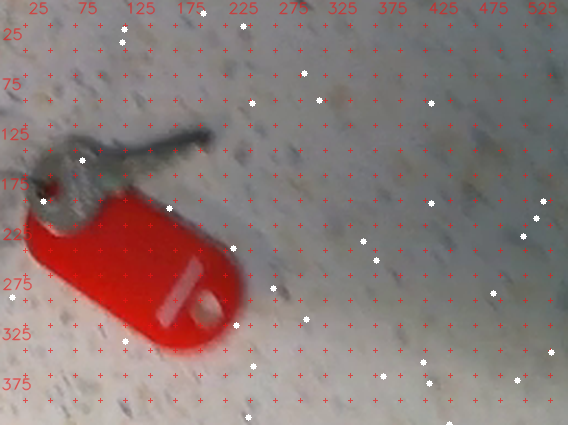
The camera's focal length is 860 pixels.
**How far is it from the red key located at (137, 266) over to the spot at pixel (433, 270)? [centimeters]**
Approx. 5.5 centimeters

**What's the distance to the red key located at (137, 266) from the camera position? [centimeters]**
Approx. 16.6 centimeters

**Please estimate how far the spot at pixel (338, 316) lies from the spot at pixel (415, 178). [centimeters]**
Approx. 2.9 centimeters

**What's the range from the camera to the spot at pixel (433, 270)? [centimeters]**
Approx. 15.8 centimeters

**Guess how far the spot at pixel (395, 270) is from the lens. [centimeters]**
Approx. 16.0 centimeters

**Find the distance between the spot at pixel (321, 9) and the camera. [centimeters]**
Approx. 16.1 centimeters

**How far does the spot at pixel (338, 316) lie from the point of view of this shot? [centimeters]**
Approx. 16.2 centimeters

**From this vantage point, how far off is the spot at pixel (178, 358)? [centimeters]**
Approx. 16.9 centimeters

